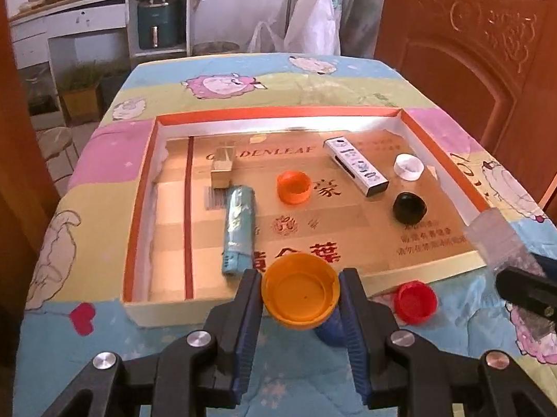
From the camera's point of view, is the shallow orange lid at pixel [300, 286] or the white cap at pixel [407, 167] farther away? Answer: The white cap.
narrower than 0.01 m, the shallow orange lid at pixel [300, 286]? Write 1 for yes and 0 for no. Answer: 0
